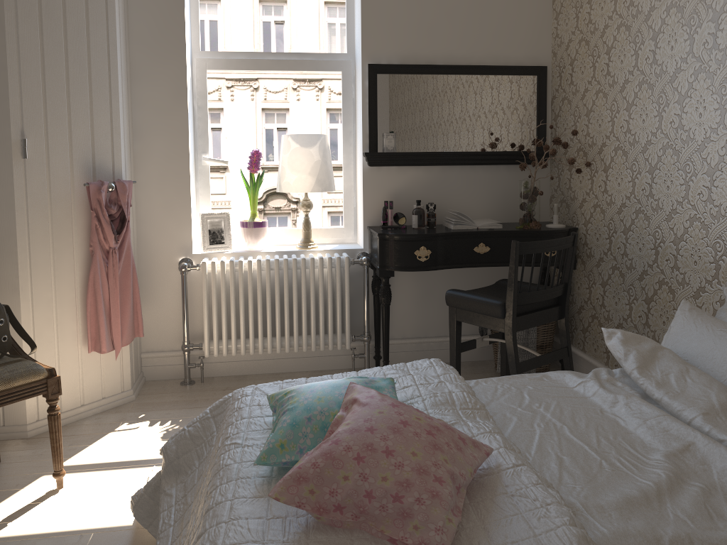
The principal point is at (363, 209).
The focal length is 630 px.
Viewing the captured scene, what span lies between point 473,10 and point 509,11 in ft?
0.70

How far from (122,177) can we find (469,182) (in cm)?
189

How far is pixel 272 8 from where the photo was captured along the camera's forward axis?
12.1ft

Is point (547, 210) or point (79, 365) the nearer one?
point (79, 365)

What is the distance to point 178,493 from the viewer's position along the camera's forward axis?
1.74m

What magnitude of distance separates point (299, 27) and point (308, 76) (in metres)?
0.30

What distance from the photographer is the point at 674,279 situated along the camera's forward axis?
2596 mm

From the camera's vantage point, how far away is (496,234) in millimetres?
3305

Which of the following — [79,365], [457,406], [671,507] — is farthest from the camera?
[79,365]

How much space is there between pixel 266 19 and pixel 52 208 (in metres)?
1.64

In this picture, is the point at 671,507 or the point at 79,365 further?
the point at 79,365

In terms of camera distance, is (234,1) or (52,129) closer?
(52,129)

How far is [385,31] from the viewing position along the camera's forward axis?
3509mm

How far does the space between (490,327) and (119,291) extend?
5.86ft

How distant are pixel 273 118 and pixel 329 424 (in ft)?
8.30

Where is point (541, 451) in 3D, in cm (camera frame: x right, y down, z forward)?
(44, 60, 154)

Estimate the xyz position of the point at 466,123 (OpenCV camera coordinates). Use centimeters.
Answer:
(59, -49, 361)

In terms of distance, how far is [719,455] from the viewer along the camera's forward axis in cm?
142

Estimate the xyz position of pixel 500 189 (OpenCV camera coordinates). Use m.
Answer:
(0.81, -0.12, 3.68)

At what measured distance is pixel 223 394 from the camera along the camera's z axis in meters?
3.23

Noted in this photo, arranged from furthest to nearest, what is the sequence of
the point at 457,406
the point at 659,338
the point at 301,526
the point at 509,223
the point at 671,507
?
the point at 509,223 → the point at 659,338 → the point at 457,406 → the point at 671,507 → the point at 301,526

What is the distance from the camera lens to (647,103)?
2753 mm

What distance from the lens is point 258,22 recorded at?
3677mm
